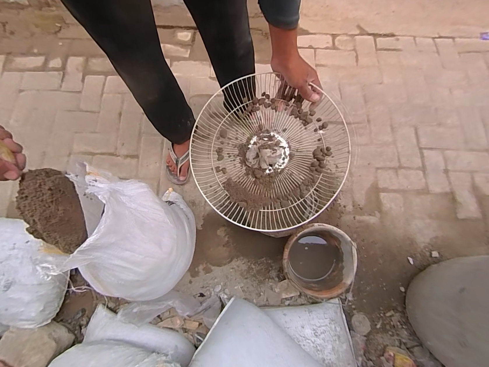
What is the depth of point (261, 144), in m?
0.492
